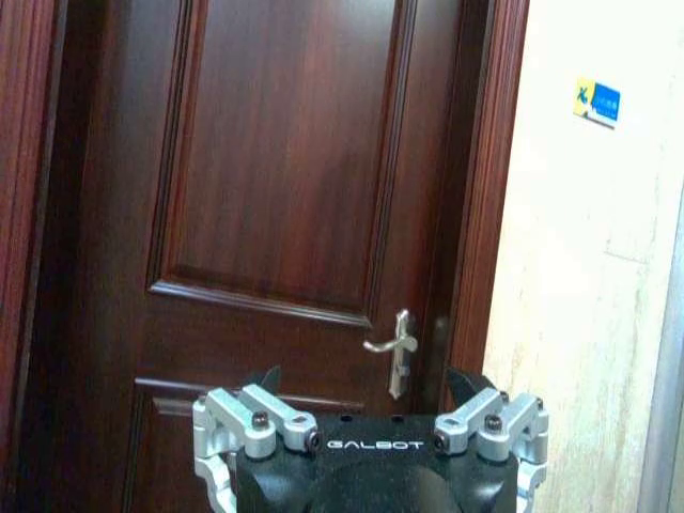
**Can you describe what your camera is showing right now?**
My gripper is in front of a closed dark reddish-brown panelled door with a metal lever handle, next to a pale wall with a small blue and yellow sign.

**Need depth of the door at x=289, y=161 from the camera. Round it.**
0.71 m

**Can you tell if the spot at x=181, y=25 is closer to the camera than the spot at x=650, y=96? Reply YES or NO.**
YES

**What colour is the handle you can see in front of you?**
Silver

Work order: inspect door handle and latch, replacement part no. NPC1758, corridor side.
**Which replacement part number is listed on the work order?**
NPC1758

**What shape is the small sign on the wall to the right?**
Rectangular

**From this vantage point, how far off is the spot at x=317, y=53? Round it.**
0.72 m

